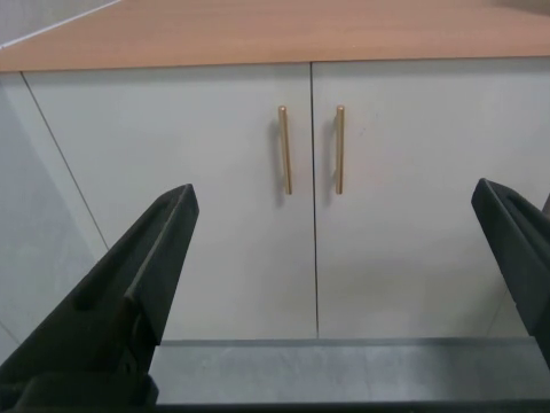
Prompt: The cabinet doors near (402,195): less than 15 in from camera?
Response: No

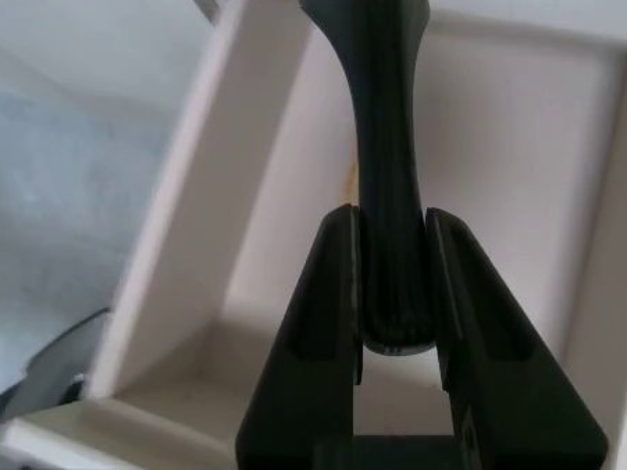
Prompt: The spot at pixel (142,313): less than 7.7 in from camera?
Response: No

